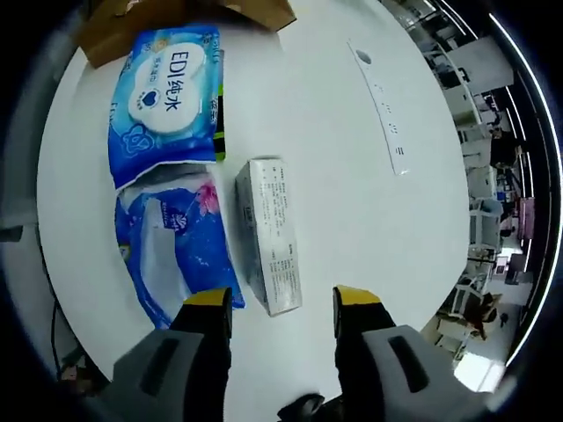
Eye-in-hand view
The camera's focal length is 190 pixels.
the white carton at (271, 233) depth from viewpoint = 126 millimetres.
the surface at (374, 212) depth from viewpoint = 242 millimetres.
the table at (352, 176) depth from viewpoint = 228 millimetres.
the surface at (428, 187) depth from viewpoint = 311 millimetres.
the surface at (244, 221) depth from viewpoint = 160 millimetres.
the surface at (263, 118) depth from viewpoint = 189 millimetres.
